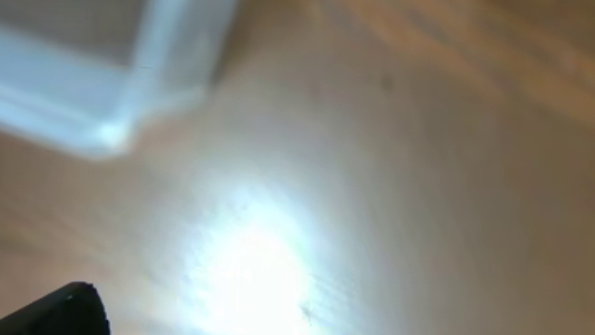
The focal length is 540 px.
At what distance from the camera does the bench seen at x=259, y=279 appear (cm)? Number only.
30.9
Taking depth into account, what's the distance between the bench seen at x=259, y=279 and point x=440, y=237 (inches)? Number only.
4.1
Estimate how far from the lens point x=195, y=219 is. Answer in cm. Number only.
31.1
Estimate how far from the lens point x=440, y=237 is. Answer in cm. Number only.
28.1
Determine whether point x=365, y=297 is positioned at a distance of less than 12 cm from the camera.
No
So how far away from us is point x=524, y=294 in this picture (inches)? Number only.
10.9
